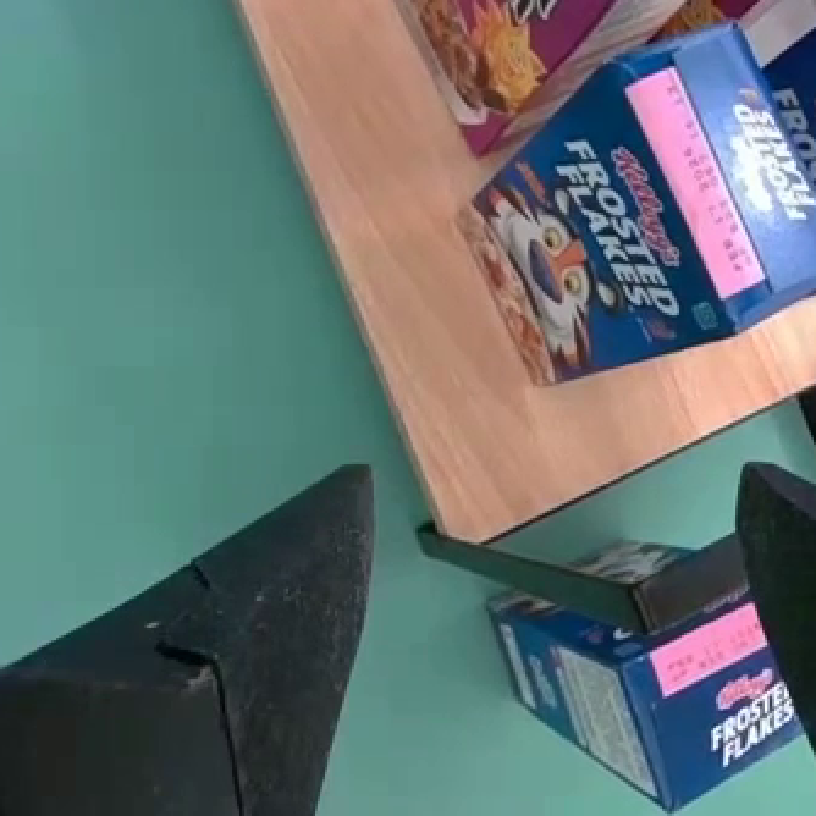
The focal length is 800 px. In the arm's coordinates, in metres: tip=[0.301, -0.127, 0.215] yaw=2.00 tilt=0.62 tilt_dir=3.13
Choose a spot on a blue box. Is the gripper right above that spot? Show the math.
Blue box: at (653, 680)
Going straight down, the gripper lands at: (372, 527)
Offset right in the picture ≈ 0.068 m
Offset up in the picture ≈ -0.044 m
Picture right, in the arm's axes = (cos(yaw), sin(yaw)) = (cos(2.00), sin(2.00)) = (-0.416, 0.909)
Picture up, in the arm's axes = (-sin(yaw), cos(yaw)) = (-0.909, -0.416)
Move = offset right · picture right + offset up · picture up = 0.068 · (-0.416, 0.909) + (-0.044) · (-0.909, -0.416) = (0.012, 0.080) m
New position = tip + move = (0.301, -0.127) + (0.012, 0.080) = (0.313, -0.047) m
Distance to move = √(0.012² + 0.080²) = 0.081 m
Lined up (within 0.02 m)? 0.081 ≥ 0.02, so no
